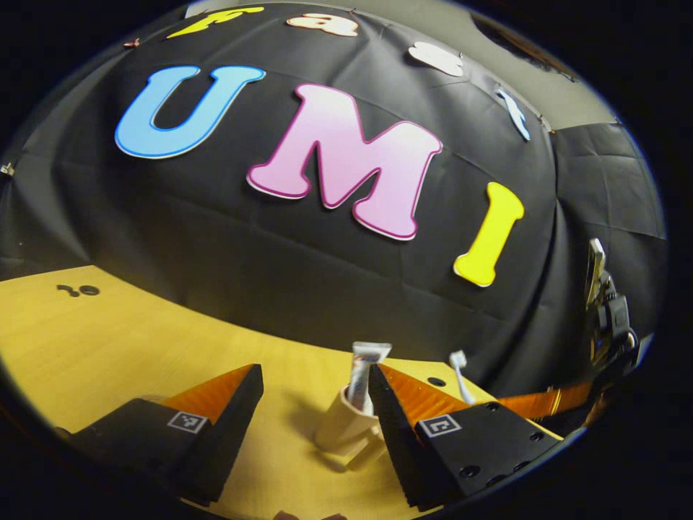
[request] How far do you reckon the spot at pixel (326, 354) is from the spot at pixel (219, 373), in m?
[reply] Estimated: 0.252 m.
[request] How far away from the viewer does the spot at pixel (421, 295) sit, in m?
[reply] I'd say 0.530 m.
[request] Work out which of the spot at pixel (253, 156) and the spot at pixel (326, 354) is closer to the camera.
[reply] the spot at pixel (253, 156)
[request] Distance from camera: which is greater, the spot at pixel (232, 403) or the spot at pixel (219, 373)?
[reply] The spot at pixel (219, 373) sits farther back.
[request] Can you tell how far the spot at pixel (406, 312) is from the camera, in m?
[reply] Somewhere near 0.530 m.
[request] distance camera the spot at pixel (489, 159)
Give it in m.
[reply] Maybe 0.514 m.
